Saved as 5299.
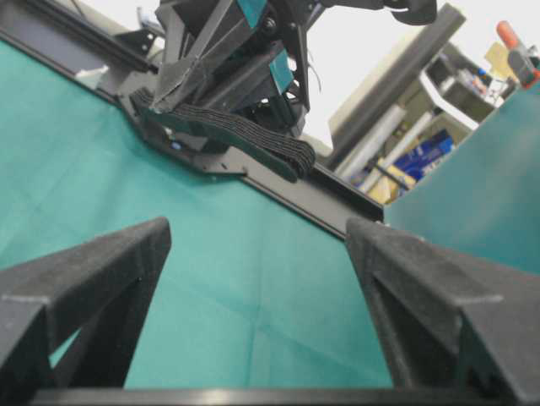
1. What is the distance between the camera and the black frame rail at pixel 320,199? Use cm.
I'd estimate 92.4 centimeters.
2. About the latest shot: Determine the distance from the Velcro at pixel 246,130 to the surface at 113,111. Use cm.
My estimate is 56.8 centimeters.
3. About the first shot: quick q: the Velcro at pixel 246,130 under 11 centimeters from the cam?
no
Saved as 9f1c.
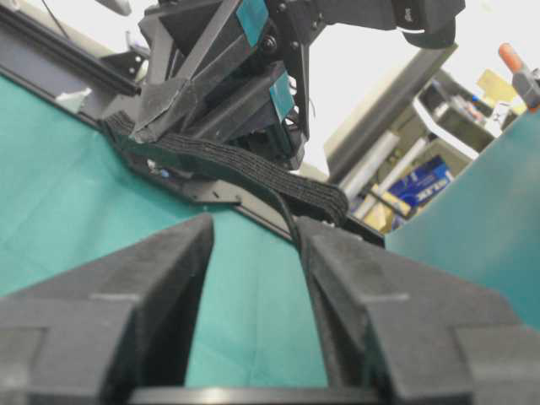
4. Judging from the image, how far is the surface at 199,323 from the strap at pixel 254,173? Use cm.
Somewhere around 39.5 centimeters.
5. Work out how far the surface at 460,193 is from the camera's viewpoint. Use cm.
The surface at 460,193 sits about 84.4 centimeters away.
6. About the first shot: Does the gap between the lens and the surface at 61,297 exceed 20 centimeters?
no
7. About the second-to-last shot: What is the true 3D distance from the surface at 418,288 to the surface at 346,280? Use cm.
I get 67.8 centimeters.
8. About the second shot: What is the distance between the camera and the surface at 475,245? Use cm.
73.6 centimeters.
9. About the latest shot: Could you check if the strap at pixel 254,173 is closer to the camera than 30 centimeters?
yes
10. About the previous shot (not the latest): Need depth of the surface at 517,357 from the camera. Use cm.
Close to 7.8 centimeters.
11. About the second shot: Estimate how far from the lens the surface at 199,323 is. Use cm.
The depth is 54.7 centimeters.
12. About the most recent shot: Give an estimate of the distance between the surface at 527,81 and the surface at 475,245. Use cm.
Best guess: 26.8 centimeters.
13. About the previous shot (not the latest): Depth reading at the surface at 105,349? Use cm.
11.9 centimeters or so.
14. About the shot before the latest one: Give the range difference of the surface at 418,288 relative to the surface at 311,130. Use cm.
Approximately -117.1 centimeters.
